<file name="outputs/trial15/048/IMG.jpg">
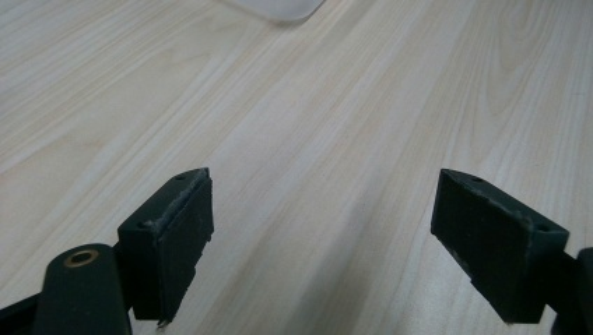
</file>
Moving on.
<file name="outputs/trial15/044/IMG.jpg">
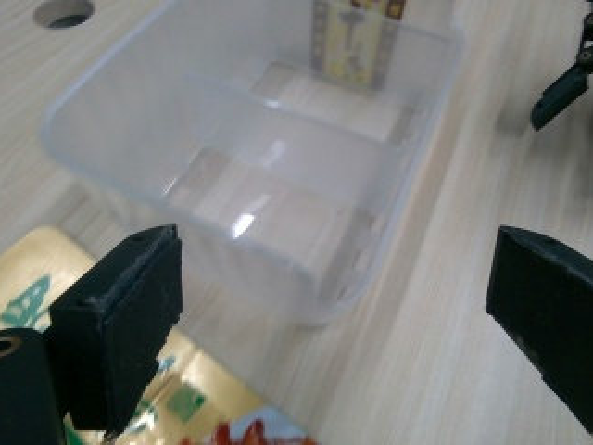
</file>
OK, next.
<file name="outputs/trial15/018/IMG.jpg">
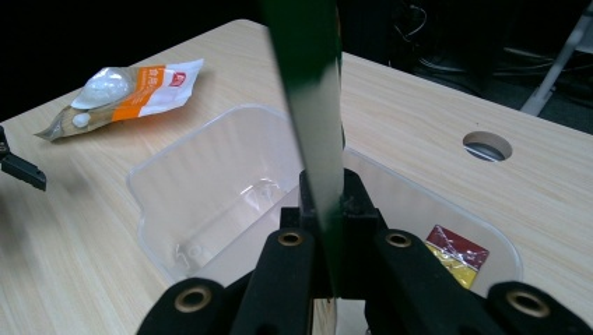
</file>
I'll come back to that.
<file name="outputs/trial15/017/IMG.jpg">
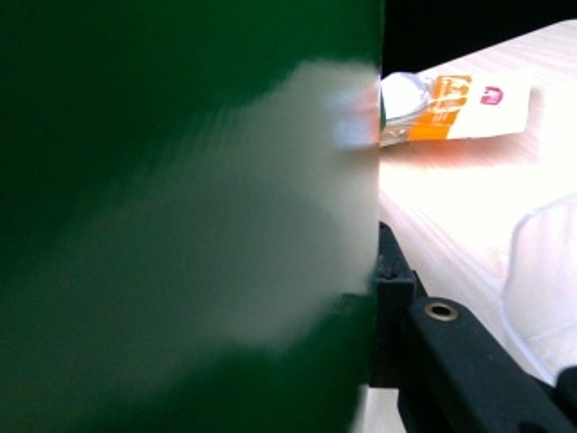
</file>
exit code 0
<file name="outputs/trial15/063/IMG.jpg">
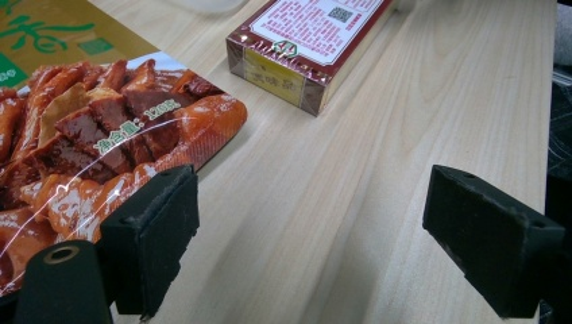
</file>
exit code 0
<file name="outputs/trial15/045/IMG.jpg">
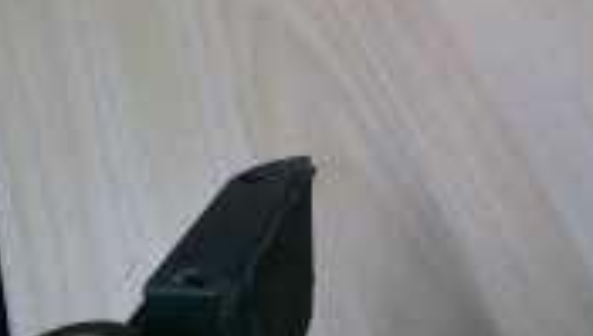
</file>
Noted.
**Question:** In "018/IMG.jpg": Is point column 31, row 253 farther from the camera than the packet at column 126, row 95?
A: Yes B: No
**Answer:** B

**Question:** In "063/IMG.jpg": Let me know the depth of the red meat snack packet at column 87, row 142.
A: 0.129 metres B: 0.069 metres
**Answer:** A

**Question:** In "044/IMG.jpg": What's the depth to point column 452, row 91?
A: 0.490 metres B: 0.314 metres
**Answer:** B

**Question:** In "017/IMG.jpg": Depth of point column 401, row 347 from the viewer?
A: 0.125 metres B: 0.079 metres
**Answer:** B

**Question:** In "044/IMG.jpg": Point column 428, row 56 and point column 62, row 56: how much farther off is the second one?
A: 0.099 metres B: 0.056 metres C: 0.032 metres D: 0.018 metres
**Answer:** B

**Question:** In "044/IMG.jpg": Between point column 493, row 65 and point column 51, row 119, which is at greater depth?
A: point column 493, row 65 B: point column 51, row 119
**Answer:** A

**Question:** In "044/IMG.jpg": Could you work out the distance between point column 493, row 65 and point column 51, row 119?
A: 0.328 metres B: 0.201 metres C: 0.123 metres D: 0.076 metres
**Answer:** A

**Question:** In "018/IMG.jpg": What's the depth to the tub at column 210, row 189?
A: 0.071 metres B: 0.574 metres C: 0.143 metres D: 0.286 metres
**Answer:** D

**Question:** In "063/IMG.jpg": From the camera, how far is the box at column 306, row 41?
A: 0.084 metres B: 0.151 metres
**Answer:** B

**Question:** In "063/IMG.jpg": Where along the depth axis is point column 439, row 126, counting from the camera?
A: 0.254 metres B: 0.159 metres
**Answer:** B

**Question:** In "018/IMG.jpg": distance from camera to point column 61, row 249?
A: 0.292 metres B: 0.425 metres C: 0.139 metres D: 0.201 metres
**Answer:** A

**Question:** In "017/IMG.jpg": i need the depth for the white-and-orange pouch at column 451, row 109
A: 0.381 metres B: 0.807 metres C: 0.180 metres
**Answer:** A

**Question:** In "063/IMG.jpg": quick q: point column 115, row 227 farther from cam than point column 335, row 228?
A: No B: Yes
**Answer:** A

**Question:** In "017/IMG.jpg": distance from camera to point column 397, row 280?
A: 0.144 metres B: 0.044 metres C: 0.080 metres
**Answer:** C

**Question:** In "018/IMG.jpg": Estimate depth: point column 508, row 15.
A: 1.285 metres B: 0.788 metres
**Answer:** A

